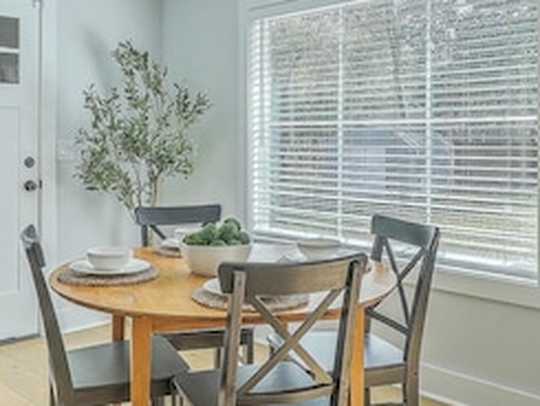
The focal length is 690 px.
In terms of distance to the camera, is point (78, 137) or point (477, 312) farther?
point (78, 137)

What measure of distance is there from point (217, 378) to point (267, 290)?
0.52 meters

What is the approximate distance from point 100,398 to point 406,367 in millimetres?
1063

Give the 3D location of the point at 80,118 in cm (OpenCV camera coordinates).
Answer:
(-122, -55, 426)

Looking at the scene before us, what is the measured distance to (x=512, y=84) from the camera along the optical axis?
120 inches

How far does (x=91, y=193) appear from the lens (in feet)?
14.4

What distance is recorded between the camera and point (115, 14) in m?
4.42

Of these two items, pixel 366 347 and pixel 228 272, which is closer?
pixel 228 272

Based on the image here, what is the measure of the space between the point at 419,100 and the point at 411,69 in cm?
16

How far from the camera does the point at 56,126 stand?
4.16 metres

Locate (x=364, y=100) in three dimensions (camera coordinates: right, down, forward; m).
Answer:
(0.49, -0.55, 3.64)

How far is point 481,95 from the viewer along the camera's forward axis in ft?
10.4

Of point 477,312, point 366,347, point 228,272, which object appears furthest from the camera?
point 477,312

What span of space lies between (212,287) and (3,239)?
232 centimetres

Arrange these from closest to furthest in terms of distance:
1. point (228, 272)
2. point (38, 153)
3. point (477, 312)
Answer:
point (228, 272)
point (477, 312)
point (38, 153)

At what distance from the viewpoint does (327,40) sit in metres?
3.78

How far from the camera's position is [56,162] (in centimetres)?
418

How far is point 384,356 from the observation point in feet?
8.57

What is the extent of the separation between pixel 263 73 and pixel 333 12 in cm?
61

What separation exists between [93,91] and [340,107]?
1.63 metres

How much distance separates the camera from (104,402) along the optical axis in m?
2.24

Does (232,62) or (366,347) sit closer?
(366,347)

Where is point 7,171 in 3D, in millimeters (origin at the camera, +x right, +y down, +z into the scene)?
(-1565, -194, 3966)
